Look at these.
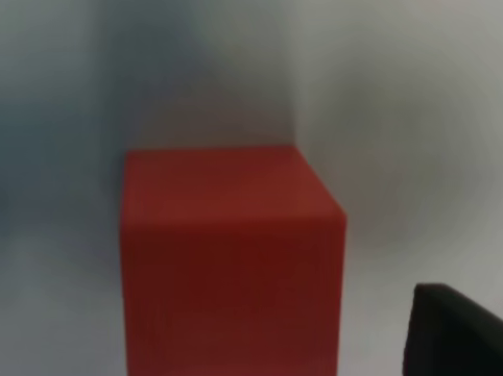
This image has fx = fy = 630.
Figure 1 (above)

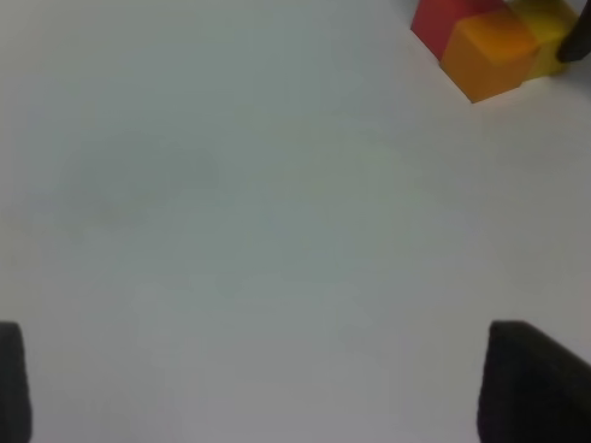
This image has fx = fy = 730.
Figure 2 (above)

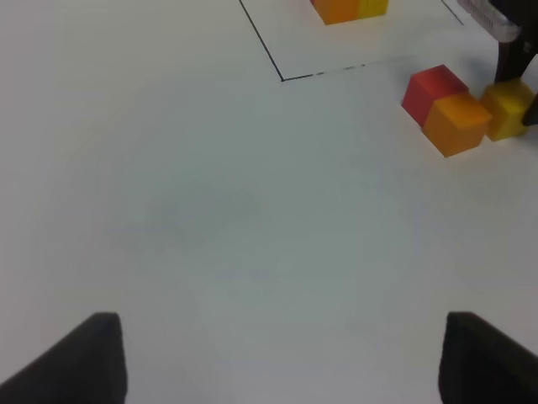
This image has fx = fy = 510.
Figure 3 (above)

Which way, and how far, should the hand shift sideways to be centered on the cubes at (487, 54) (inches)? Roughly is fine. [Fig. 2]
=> 6 inches to the right.
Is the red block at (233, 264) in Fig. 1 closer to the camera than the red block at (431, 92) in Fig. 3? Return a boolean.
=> True
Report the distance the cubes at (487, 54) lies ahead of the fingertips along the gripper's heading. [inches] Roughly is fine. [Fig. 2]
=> 13 inches.
